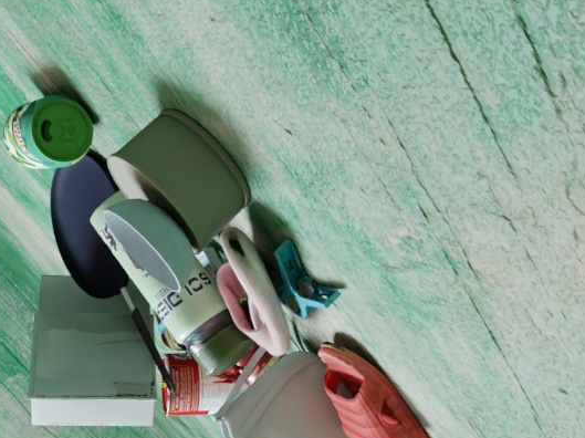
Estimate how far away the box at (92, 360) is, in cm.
143.3
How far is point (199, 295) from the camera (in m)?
1.117
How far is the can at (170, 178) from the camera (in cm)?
99.3
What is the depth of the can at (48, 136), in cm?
123.1
